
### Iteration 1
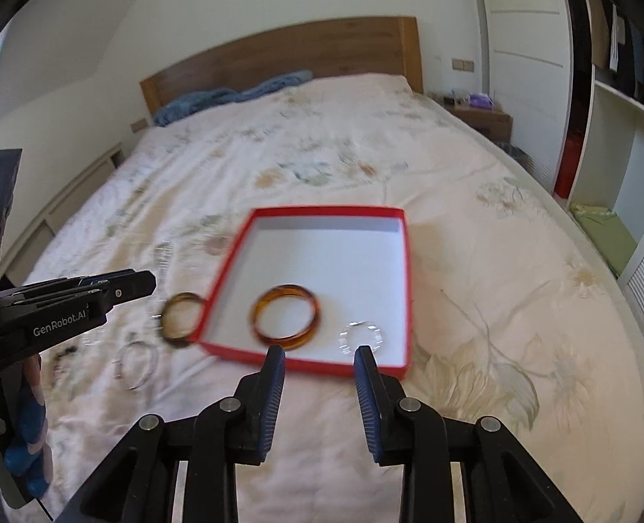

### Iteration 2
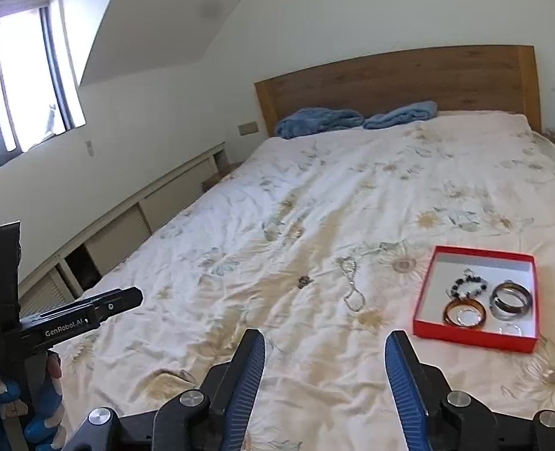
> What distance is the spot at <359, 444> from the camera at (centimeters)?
32.2 centimetres.
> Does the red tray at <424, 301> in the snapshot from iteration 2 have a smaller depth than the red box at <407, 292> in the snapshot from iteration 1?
Nope.
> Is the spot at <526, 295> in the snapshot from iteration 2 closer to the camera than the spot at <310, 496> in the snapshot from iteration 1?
Nope.
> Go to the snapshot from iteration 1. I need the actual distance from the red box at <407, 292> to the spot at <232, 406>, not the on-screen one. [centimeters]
21.3 centimetres.
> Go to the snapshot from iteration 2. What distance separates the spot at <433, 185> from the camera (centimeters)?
92.5 centimetres.
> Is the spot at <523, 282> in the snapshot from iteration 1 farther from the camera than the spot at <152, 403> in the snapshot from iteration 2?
Nope.
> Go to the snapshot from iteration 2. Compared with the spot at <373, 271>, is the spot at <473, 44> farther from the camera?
Yep.
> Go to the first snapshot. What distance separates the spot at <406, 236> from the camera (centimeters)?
29.9 centimetres.
